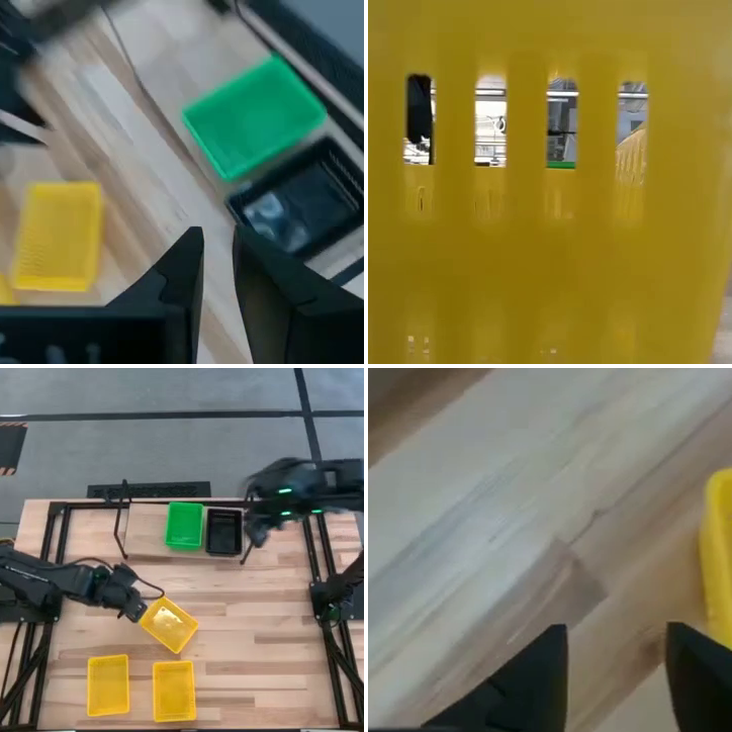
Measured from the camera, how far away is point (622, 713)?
21.3 centimetres

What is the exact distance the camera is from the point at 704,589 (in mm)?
223

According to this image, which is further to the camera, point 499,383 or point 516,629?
point 499,383

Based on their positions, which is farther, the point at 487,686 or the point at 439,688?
the point at 439,688

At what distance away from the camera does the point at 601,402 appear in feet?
0.787

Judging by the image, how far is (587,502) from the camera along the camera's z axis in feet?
0.758

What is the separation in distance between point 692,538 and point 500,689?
0.181 m

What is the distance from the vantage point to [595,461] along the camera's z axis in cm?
23.5

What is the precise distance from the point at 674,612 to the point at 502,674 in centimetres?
16.3

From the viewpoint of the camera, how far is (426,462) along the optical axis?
0.769ft

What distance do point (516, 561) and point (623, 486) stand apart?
6.9 cm

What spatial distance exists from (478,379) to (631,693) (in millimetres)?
184

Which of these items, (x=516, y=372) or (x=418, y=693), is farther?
(x=516, y=372)

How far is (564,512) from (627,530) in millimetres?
34

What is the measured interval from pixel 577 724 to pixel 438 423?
0.562 feet

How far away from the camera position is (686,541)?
0.747 ft

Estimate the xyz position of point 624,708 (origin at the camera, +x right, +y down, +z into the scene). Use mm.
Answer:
(38, 79, 214)

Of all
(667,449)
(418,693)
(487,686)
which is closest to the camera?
(487,686)

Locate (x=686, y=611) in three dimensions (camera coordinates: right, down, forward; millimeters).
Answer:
(71, 32, 221)

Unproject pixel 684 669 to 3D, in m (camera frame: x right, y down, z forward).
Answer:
(0.028, 0.024, 0.087)

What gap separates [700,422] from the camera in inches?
9.38

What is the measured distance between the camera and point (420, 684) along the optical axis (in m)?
0.216

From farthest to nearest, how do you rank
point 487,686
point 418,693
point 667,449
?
1. point 667,449
2. point 418,693
3. point 487,686
